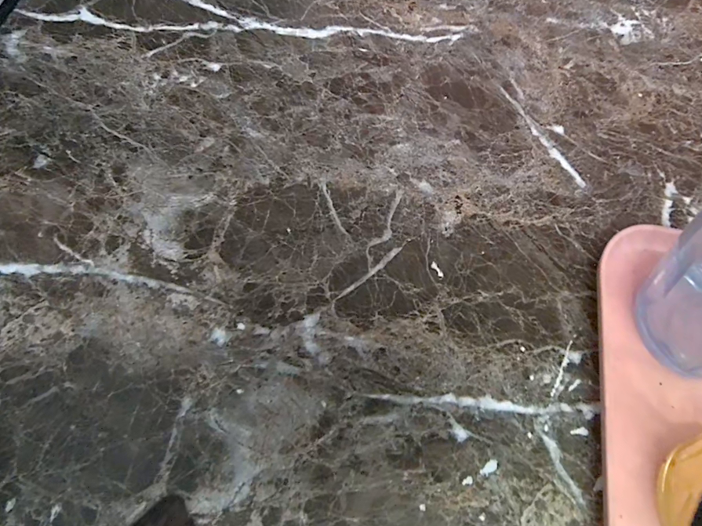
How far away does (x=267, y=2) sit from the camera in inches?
14.30

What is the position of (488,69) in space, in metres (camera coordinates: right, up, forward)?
(0.094, 0.124, 0.342)

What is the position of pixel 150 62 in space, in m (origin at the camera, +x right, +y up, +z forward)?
(-0.120, 0.117, 0.343)

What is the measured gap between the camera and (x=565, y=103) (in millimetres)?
331

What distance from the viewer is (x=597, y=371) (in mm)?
265

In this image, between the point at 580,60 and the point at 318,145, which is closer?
the point at 318,145

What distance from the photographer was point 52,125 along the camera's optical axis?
1.067 feet

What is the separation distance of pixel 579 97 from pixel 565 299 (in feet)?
0.457

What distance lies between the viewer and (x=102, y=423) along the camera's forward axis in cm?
26.4

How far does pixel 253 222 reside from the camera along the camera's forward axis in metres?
0.301

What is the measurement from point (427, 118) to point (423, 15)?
85 millimetres

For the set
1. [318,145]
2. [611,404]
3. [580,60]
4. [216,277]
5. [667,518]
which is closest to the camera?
[667,518]

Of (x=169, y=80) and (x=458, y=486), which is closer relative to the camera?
(x=458, y=486)

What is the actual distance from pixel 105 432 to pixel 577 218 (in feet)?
0.857

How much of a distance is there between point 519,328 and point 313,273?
0.370 feet

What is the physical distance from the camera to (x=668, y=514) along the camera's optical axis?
0.226 m

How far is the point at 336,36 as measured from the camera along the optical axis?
0.352 meters

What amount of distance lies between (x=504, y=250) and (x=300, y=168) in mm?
126

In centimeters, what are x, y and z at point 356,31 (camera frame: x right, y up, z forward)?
(0.5, 14.8, 35.4)

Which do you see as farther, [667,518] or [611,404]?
[611,404]

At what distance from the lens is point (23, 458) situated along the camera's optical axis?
0.259m

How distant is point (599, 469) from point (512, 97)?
214 mm

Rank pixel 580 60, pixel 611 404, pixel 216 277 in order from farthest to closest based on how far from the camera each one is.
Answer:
pixel 580 60 → pixel 216 277 → pixel 611 404
